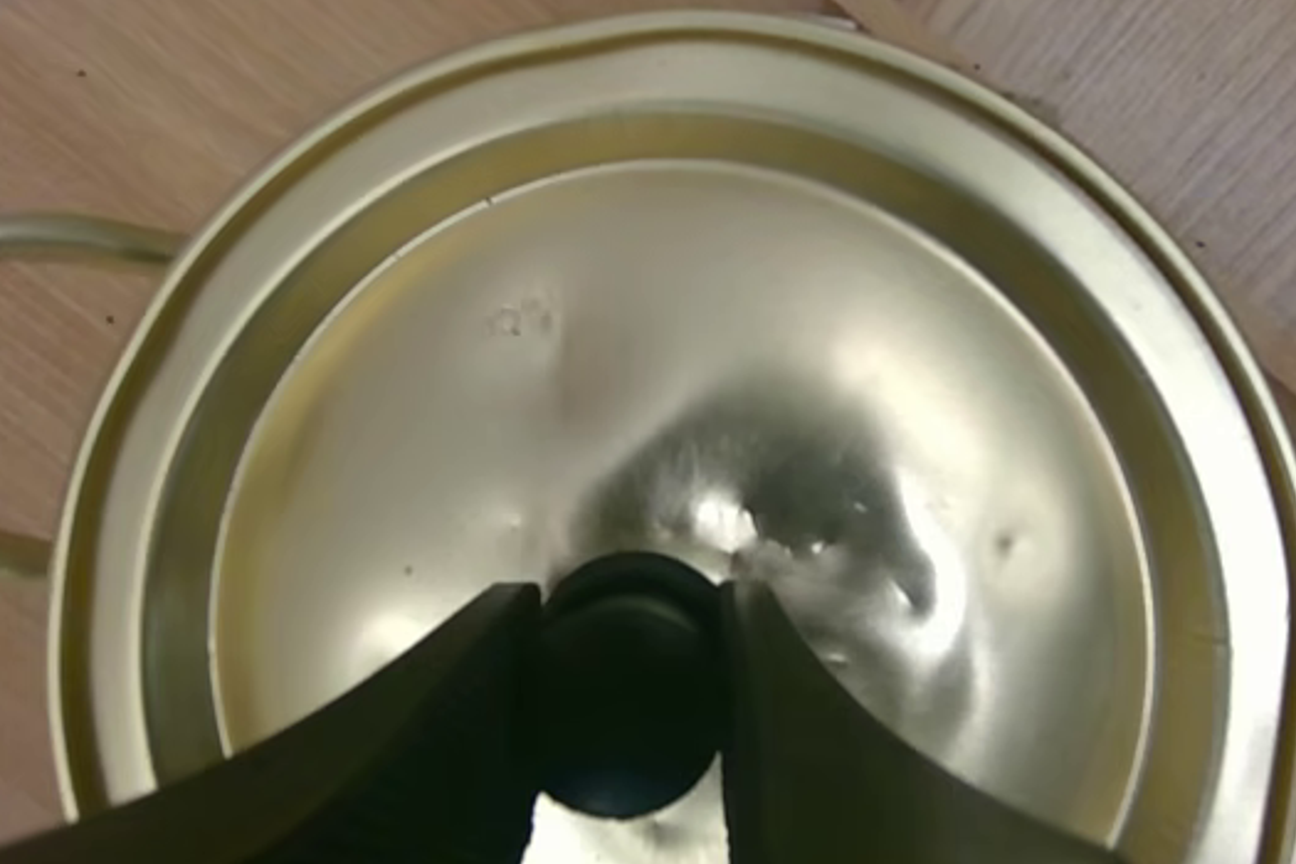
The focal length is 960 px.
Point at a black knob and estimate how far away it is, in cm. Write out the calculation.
Location: (635, 670)
Edge pixels: (624, 554), (624, 820)
Span in pixels = 820 - 554 = 266 px
Actual span ≈ 3.3 cm
Depth = focal length · actual span / span in pixels = 960 · 3.3 / 266 = 11.9 cm
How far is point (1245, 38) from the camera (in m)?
0.200
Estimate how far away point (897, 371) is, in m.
0.133
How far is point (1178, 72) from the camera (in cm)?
20.0
